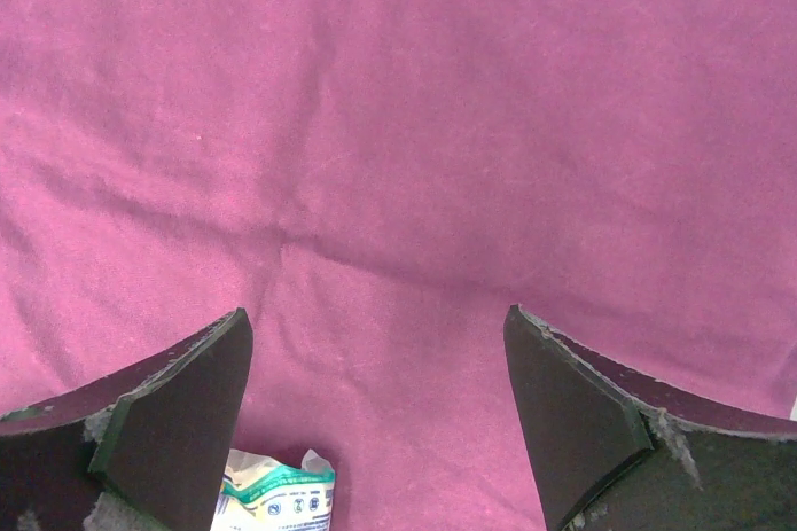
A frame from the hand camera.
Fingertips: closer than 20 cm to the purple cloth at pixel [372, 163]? yes
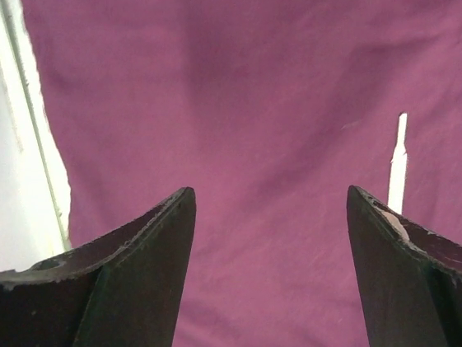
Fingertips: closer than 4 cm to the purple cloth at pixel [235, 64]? no
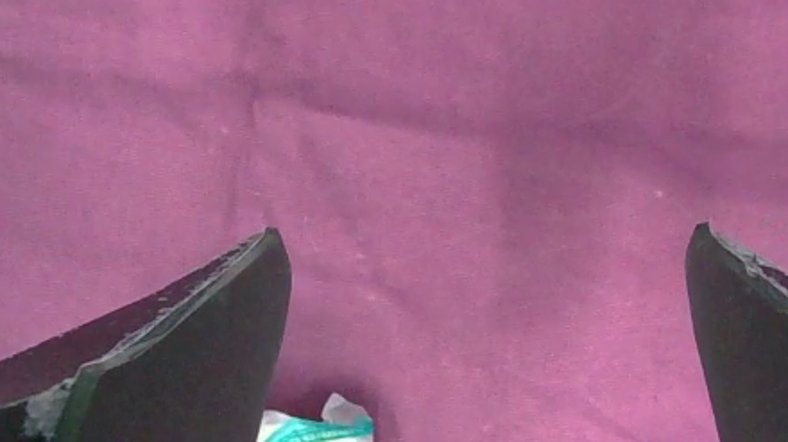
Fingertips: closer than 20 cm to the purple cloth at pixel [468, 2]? yes
